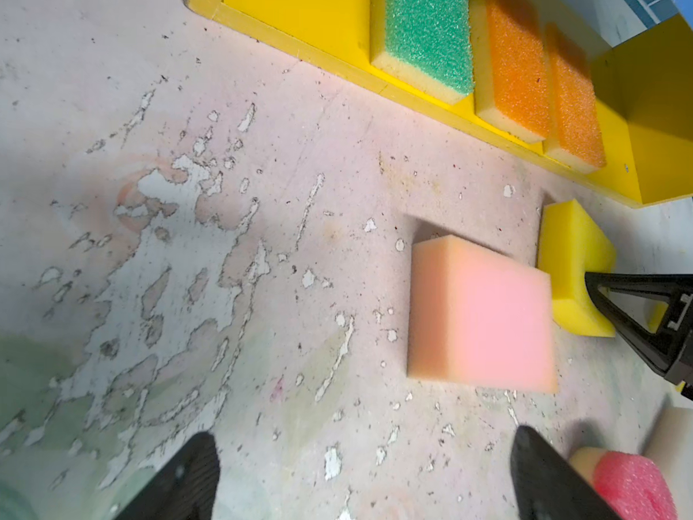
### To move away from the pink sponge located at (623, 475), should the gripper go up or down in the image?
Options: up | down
up

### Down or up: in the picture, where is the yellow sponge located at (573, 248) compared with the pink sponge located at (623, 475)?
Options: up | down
up

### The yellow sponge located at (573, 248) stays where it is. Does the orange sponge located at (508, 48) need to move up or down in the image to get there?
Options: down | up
down

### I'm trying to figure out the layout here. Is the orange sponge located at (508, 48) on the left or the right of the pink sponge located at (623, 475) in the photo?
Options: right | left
left

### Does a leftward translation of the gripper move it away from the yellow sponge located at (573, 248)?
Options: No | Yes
Yes

